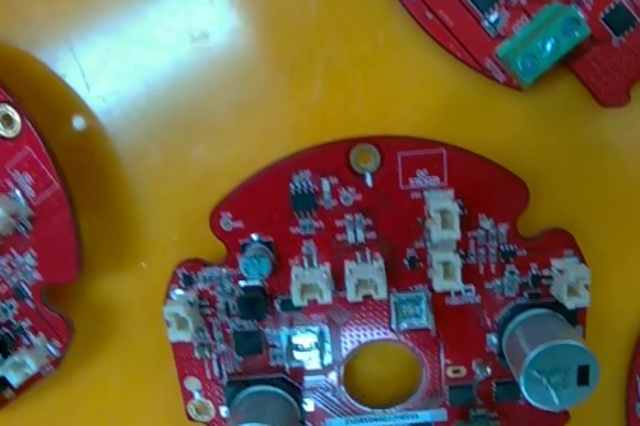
Input: Panning which way, left or right, would be sensible if you want the capacitor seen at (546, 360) centred in the shot?
Output: right
Input: For the longest reach from an image edge to the capacitor, should the arm enter from the left or right edge?
Output: left
